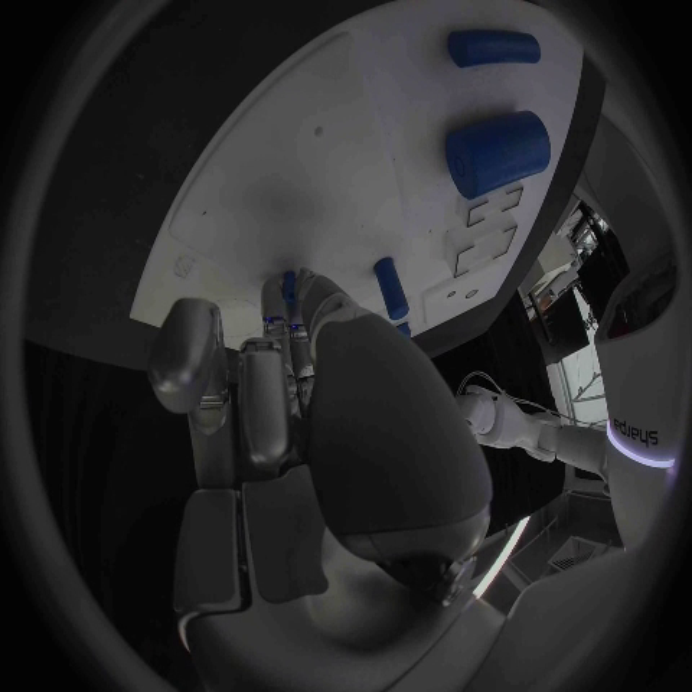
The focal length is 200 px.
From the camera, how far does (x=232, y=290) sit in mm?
140

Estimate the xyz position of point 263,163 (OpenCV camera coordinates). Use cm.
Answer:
(-3.3, -6.2, 6.4)

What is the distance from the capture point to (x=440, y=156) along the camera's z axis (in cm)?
8.6

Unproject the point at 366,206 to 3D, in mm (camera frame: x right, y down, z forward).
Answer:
(15, -64, 99)

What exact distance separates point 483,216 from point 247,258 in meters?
0.178

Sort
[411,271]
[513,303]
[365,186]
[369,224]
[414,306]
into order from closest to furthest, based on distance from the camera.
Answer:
1. [365,186]
2. [369,224]
3. [411,271]
4. [414,306]
5. [513,303]

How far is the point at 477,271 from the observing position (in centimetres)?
20.7

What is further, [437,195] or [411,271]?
[411,271]

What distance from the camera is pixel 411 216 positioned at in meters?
0.127

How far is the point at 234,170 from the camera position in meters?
0.062

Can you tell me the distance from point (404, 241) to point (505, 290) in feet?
1.210

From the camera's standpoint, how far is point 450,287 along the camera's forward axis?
22.4 cm

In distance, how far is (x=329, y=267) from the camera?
0.134 meters

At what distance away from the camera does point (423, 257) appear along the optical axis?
6.73 inches

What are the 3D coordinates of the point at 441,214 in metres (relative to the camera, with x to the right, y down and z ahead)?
(0.079, -0.084, 0.128)

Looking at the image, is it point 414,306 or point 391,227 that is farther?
point 414,306

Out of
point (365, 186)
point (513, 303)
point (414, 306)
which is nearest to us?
point (365, 186)

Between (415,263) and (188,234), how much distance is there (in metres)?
0.183

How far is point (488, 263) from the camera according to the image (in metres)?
0.196

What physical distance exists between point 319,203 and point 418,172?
64mm

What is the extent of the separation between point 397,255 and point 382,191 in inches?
2.18

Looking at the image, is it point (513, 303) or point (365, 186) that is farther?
point (513, 303)
